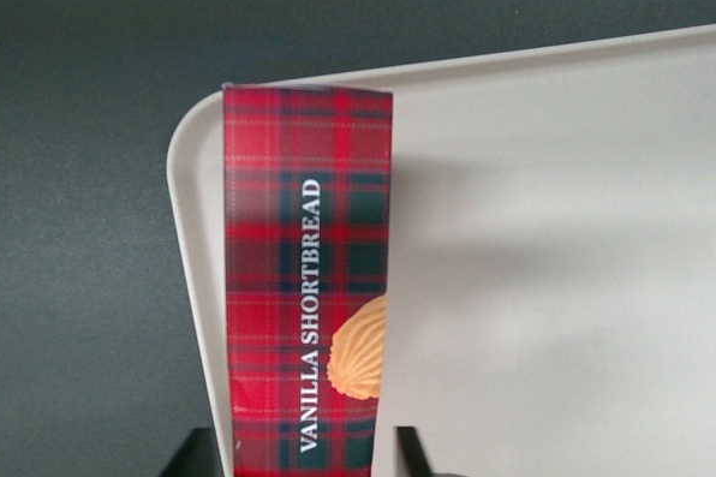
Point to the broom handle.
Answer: Not found
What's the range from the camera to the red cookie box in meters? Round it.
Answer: 0.12
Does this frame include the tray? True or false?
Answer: True
